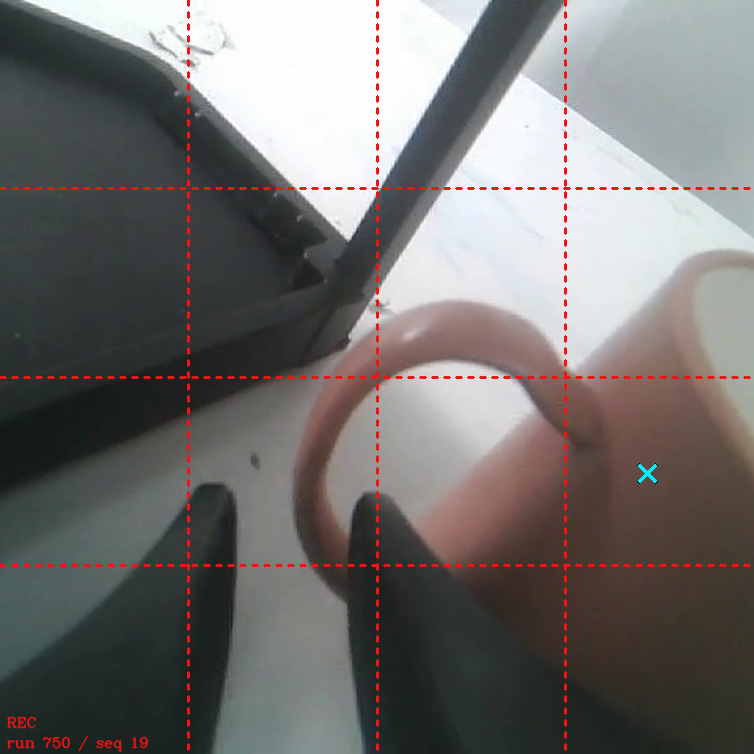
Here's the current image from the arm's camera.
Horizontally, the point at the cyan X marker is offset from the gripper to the right.
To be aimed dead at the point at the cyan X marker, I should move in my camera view up.
